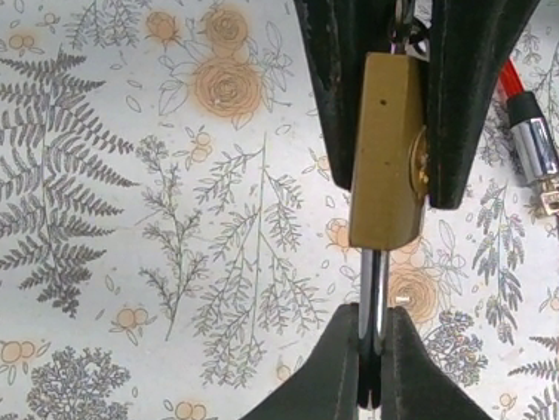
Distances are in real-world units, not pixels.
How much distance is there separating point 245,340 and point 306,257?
0.200 ft

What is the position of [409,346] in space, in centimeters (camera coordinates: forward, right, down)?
(11.2, 2.3, 2.4)

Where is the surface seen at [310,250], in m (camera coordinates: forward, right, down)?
(0.392, 0.020, 0.025)

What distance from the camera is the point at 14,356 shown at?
0.362 meters

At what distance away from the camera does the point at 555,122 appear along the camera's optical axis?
43.3 cm

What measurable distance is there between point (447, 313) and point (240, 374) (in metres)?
0.131

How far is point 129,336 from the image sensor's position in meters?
0.370

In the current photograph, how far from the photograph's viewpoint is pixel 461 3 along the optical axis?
0.090m

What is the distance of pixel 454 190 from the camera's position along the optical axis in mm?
113

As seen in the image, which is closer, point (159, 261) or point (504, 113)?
point (159, 261)

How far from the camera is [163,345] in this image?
370 millimetres

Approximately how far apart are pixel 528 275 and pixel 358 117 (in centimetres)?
33.0

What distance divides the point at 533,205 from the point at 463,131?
34.2 cm

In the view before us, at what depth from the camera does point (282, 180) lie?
1.321ft

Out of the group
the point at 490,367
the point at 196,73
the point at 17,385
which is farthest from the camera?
the point at 196,73

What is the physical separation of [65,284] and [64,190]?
0.054 m

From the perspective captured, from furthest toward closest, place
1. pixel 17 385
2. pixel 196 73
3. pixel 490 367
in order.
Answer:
1. pixel 196 73
2. pixel 490 367
3. pixel 17 385

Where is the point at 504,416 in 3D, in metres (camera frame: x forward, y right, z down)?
(0.376, 0.140, 0.128)

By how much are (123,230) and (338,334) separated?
28.3 centimetres

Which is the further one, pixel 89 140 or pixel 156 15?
pixel 156 15

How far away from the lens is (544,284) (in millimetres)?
401

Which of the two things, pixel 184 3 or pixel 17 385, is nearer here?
pixel 17 385

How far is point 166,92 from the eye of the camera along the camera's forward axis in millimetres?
410
